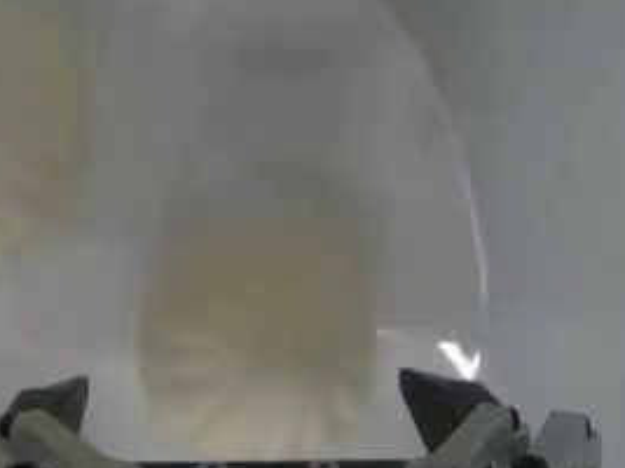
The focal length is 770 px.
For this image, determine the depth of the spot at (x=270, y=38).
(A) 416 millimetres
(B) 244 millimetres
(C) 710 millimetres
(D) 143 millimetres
(B) 244 millimetres
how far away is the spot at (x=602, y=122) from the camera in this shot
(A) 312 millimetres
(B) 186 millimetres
(A) 312 millimetres
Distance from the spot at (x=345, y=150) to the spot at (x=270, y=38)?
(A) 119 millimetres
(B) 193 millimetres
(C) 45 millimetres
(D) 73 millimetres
(C) 45 millimetres
